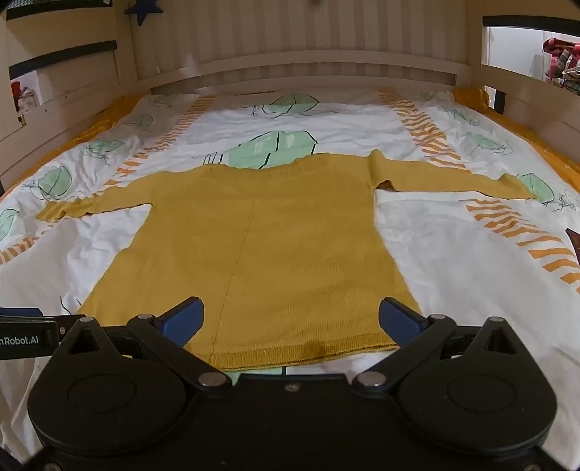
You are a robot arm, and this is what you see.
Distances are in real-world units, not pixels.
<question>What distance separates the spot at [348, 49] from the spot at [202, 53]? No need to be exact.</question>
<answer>749mm</answer>
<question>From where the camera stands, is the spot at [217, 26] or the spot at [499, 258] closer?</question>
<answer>the spot at [499, 258]</answer>
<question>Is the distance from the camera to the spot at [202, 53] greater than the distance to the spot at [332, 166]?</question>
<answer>yes</answer>
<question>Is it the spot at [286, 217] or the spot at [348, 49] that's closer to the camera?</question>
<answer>the spot at [286, 217]</answer>
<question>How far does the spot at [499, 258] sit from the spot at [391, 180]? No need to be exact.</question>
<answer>251mm</answer>
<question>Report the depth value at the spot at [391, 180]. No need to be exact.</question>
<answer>438mm</answer>
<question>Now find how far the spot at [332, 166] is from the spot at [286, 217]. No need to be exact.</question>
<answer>183mm</answer>
